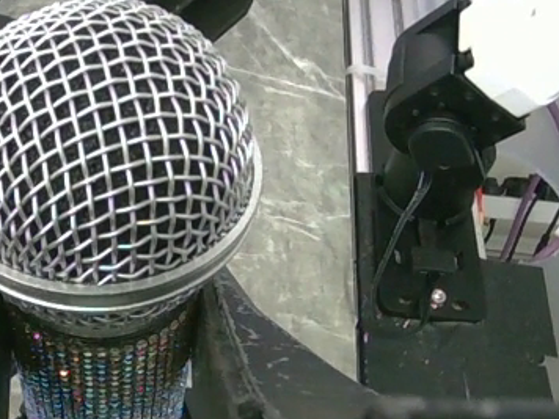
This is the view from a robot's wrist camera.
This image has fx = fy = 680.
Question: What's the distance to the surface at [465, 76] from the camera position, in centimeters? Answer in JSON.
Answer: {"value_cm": 39.7}

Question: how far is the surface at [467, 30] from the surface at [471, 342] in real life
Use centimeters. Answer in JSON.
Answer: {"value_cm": 20.1}

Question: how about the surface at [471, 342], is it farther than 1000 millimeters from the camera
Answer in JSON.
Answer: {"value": false}

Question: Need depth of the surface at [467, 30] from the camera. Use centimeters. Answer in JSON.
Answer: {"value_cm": 40.5}

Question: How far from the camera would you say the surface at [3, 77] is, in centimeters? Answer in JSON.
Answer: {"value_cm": 8.9}

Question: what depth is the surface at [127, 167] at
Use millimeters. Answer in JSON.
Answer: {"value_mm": 89}

